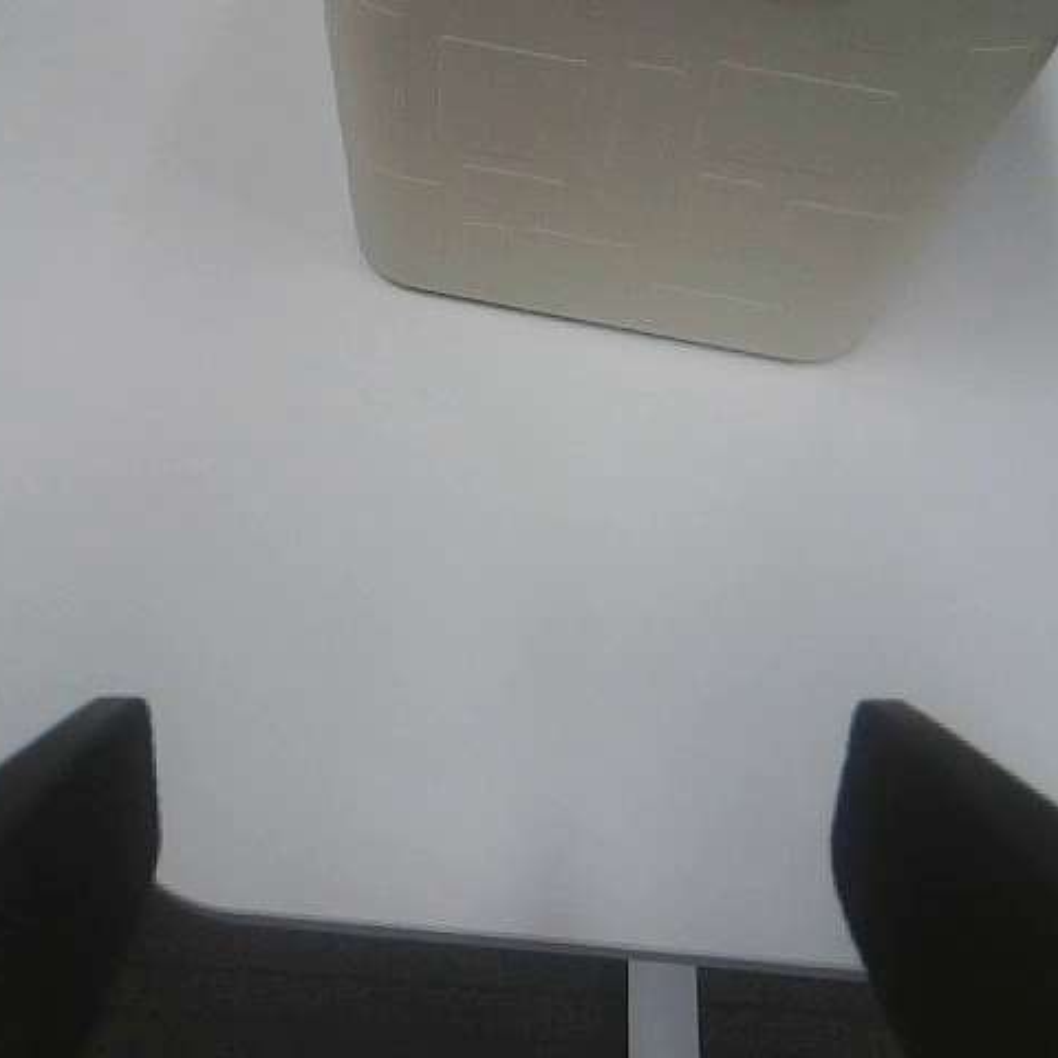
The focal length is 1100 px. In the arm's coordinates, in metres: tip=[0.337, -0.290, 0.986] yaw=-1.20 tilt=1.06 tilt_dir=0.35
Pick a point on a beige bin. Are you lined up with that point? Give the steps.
Beige bin: pixel (673, 155)
Going straight down, the gripper lands: below the picture
Gap right in the picture ≈ 0.055 m
Gap up in the picture ≈ 0.216 m
Picture right, in the arm's axes = (cos(yaw), sin(yaw)) = (cos(-1.20), sin(-1.20)) = (0.362, -0.932)
Picture up, in the arm's axes = (-sin(yaw), cos(yaw)) = (0.932, 0.362)
Move = gap right · picture right + gap up · picture up = 0.055 · (0.362, -0.932) + 0.216 · (0.932, 0.362) = (0.221, 0.027) m
New position = tip + move = (0.337, -0.290) + (0.221, 0.027) = (0.558, -0.263) m
Distance to move = √(0.221² + 0.027²) = 0.223 m
Lined up (within 0.02 m)? 0.223 ≥ 0.02, so no
